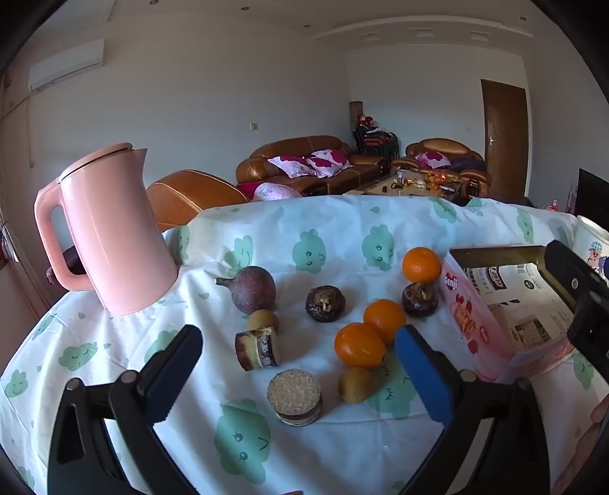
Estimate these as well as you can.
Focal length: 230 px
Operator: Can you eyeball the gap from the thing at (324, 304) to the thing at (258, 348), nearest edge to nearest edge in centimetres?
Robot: about 4.8 cm
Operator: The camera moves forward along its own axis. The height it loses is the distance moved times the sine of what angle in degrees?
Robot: about 28 degrees
